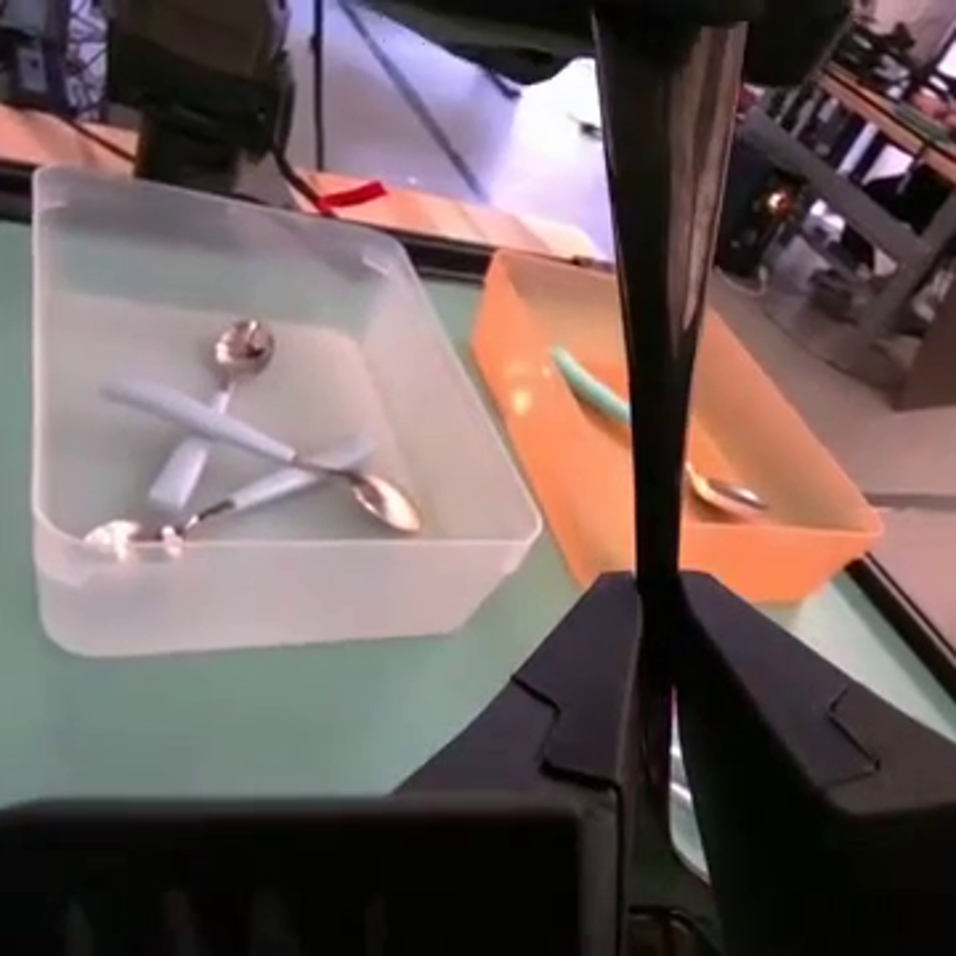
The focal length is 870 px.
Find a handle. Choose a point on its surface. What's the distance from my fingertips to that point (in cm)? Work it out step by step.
Where the fingertips would meet: at (674, 623), depth ~ 10.9 cm
Handle: at (155, 399), depth ~ 39.2 cm
Forward = object depth - fingertip depth = 39.2 - 10.9 = 28.3 cm
Right of the fingertips ~ -20.8 cm
Down from the fingertips ~ -5.3 cm
Straight-line distance = sqrt(forward**2 + right**2 + down**2) = sqrt(28.3**2 + (-20.8)**2 + (-5.3)**2) = 35.5 cm
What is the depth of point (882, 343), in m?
3.549
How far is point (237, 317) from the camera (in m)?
0.499
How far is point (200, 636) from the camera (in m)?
0.321
